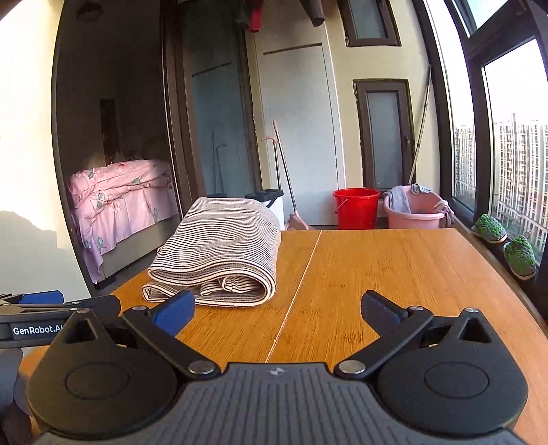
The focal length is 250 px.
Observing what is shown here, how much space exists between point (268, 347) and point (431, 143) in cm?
200.6

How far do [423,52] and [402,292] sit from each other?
6.839 ft

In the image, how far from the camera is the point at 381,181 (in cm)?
188.3

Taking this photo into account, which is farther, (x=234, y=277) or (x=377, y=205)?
(x=377, y=205)

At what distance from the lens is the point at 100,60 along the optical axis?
83.11 inches

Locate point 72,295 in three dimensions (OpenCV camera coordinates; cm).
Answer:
(-62.8, 19.2, 57.5)

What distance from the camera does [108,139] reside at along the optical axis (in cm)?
282.1

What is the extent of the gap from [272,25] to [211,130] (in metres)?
1.087

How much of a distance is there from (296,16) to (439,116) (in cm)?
140.7

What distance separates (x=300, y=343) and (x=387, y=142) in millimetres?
1943

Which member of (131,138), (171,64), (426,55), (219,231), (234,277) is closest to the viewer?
(234,277)

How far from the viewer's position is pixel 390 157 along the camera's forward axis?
1799 millimetres

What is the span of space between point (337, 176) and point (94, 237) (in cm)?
177.0

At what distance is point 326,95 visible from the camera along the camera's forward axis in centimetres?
174.0

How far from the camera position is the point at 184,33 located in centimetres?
105.0

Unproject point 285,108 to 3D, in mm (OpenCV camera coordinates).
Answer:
(63, -993, 1863)

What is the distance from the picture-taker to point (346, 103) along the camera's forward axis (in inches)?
68.48

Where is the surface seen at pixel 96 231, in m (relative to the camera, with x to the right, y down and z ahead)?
(-1.060, -0.008, 1.213)

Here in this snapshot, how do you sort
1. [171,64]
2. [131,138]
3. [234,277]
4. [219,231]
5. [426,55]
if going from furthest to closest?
1. [131,138]
2. [426,55]
3. [171,64]
4. [219,231]
5. [234,277]

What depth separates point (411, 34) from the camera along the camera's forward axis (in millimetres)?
1326

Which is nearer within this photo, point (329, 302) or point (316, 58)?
point (329, 302)

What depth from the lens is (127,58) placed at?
232.1cm

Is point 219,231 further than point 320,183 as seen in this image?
No
